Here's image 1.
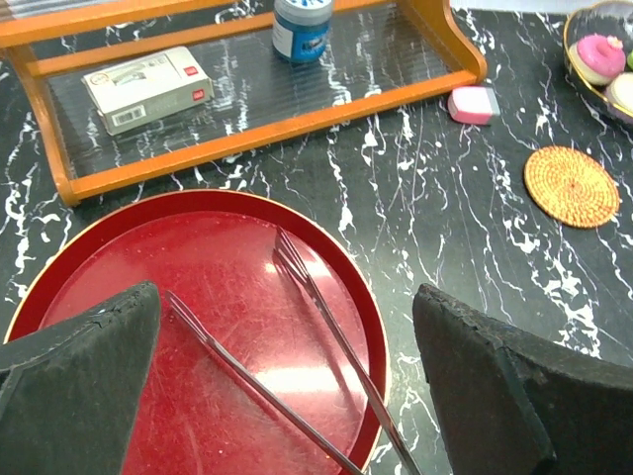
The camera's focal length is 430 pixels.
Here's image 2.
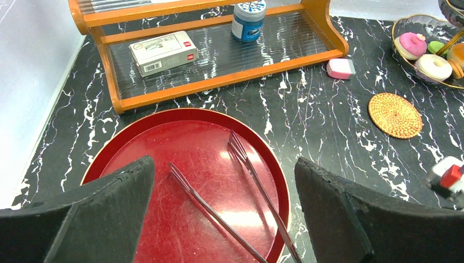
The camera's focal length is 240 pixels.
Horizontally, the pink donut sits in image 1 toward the right.
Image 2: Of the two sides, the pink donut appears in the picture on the right.
